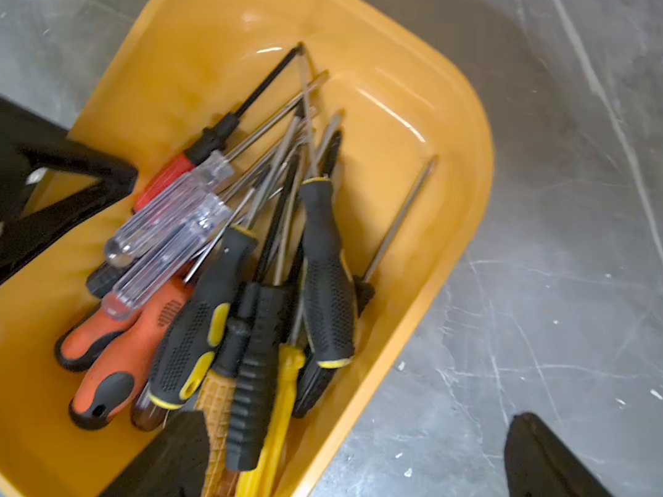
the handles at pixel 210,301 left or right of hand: left
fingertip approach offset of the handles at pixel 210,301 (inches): 3.9
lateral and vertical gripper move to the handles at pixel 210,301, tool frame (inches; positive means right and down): (-2.5, 1.8)
